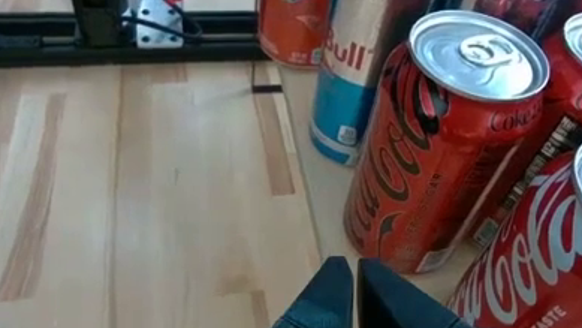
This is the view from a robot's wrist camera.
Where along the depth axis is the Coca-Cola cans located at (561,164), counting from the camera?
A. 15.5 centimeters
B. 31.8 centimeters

A

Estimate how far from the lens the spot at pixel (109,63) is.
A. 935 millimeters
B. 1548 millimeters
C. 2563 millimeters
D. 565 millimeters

D

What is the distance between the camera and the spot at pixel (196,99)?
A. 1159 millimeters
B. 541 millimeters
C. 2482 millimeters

B

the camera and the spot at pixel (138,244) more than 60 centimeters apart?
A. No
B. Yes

A

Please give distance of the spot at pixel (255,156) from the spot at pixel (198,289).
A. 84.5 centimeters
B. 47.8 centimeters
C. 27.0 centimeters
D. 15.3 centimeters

D

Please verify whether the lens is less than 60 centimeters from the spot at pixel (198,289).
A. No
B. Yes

B

